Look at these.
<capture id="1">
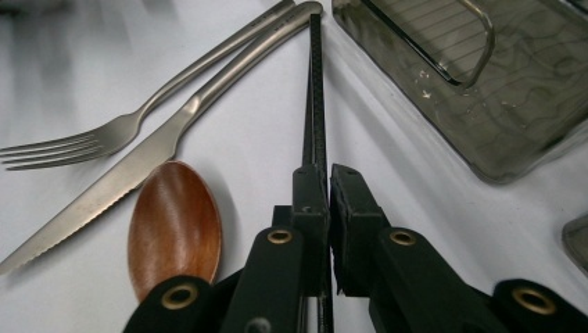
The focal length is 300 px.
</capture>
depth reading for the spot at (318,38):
176 millimetres
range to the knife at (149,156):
158 millimetres
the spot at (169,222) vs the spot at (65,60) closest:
The spot at (169,222)
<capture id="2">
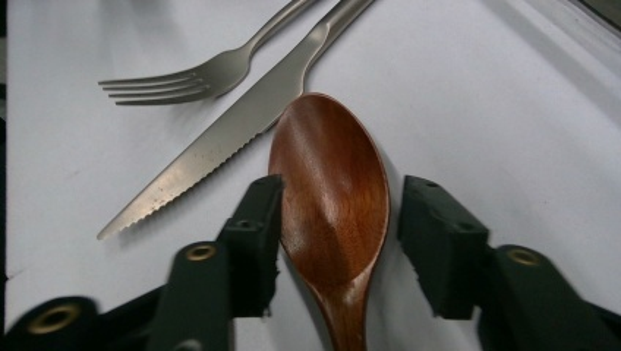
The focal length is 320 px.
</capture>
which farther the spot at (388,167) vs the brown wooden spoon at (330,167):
The spot at (388,167)
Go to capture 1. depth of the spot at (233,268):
129 millimetres
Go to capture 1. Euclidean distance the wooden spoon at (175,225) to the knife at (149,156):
53 millimetres
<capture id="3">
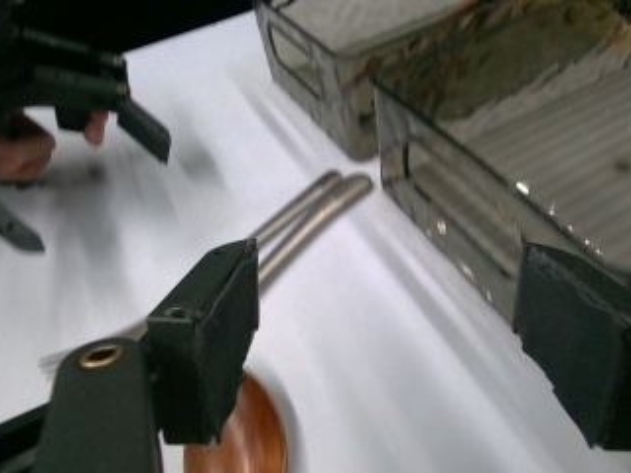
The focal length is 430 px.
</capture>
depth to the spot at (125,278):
262 millimetres
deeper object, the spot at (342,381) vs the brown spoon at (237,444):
The spot at (342,381)
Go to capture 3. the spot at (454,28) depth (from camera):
245 millimetres
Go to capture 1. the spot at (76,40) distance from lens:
227 millimetres
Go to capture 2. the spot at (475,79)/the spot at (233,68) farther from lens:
The spot at (233,68)
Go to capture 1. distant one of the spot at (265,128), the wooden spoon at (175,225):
The spot at (265,128)
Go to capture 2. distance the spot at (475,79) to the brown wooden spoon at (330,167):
80 millimetres
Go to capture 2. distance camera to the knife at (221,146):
127 millimetres
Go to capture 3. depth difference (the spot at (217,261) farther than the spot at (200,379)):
20 millimetres
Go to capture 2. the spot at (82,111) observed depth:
157 millimetres
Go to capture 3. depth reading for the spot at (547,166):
257 millimetres
